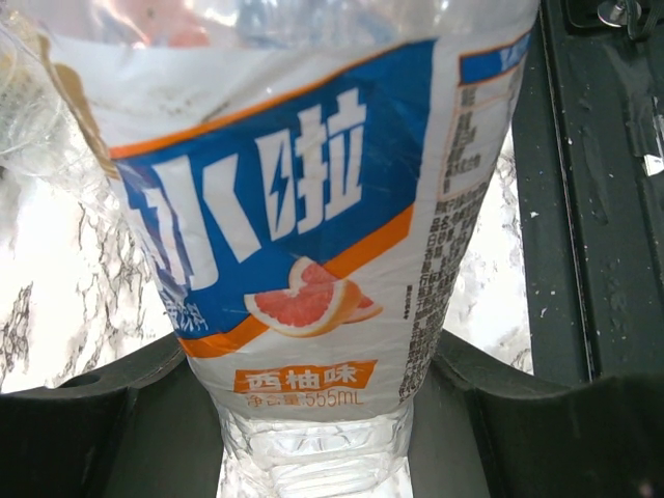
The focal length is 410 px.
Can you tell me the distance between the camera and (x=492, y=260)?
0.899 ft

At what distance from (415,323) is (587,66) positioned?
343mm

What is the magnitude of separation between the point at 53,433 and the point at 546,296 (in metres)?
0.278

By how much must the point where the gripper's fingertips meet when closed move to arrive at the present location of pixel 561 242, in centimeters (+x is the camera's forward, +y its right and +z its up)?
(12.8, 16.3, 2.7)

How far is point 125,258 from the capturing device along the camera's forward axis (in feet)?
1.045

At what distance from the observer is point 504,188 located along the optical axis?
0.289 meters

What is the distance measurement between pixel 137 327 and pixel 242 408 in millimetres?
254

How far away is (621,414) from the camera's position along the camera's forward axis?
0.035m

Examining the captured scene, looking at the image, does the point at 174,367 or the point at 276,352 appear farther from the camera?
the point at 174,367

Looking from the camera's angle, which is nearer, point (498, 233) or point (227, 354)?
point (227, 354)

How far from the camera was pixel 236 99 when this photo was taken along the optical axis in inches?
1.61

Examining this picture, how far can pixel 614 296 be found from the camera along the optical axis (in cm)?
25.7

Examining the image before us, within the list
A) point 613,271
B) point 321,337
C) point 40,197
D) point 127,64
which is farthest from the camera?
point 40,197

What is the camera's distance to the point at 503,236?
27.8 centimetres

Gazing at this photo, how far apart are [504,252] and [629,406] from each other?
25.7cm

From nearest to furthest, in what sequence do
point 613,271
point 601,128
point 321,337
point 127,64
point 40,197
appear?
point 127,64 → point 321,337 → point 613,271 → point 601,128 → point 40,197

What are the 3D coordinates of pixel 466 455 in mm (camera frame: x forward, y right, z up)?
(67, 22, -33)

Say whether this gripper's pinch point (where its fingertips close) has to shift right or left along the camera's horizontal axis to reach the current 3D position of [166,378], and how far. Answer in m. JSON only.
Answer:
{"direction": "left", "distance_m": 0.027}

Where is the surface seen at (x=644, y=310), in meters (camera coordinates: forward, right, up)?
(0.250, 0.193, -0.035)

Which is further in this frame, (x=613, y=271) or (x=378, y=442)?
(x=613, y=271)

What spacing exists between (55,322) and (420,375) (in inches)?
12.88

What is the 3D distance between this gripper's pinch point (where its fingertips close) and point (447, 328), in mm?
145

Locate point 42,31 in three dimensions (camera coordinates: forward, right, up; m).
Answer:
(0.042, -0.030, 0.023)

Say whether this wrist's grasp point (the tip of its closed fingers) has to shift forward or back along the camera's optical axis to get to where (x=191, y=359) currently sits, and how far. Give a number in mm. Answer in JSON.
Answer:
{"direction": "back", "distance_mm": 73}

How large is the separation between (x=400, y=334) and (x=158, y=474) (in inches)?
2.16

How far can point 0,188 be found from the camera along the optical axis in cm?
36.2

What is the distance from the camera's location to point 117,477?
6.7 centimetres
